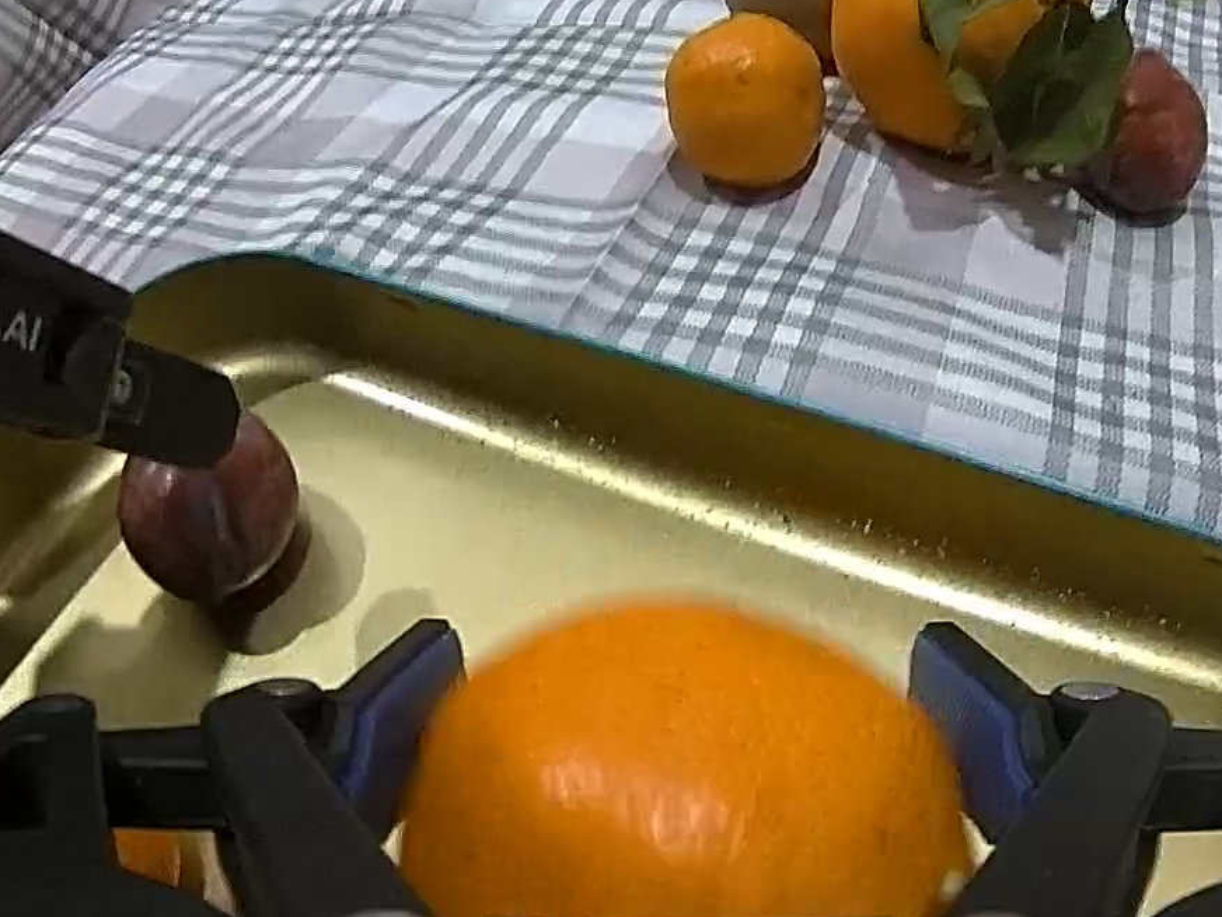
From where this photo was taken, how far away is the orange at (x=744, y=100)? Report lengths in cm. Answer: 25.3 centimeters
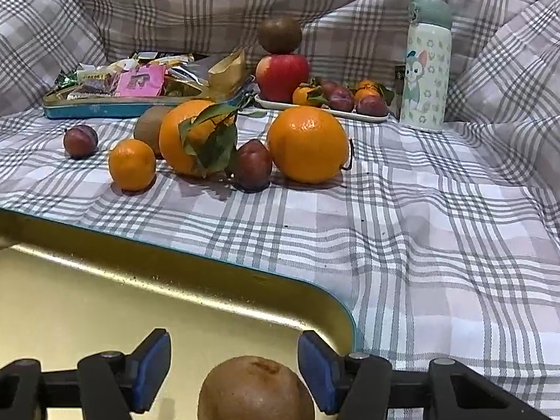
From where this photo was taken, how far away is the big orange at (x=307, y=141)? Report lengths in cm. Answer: 31.1 centimeters
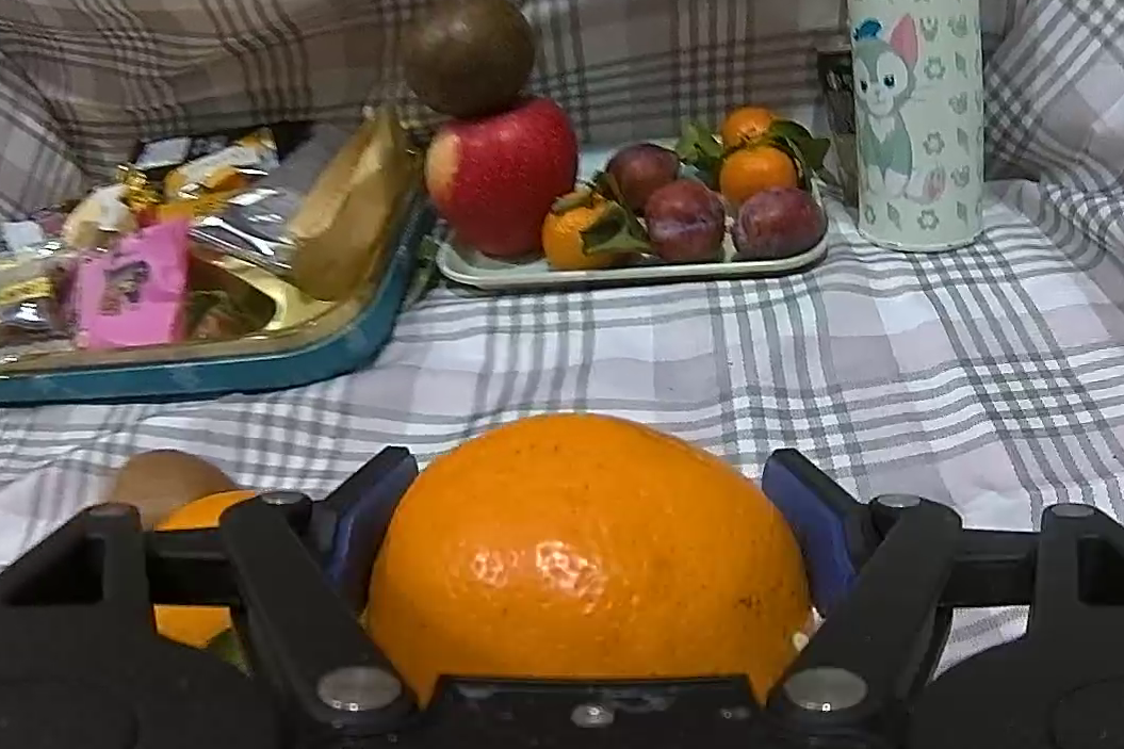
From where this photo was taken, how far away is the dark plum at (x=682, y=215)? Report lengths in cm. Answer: 35.1 centimeters
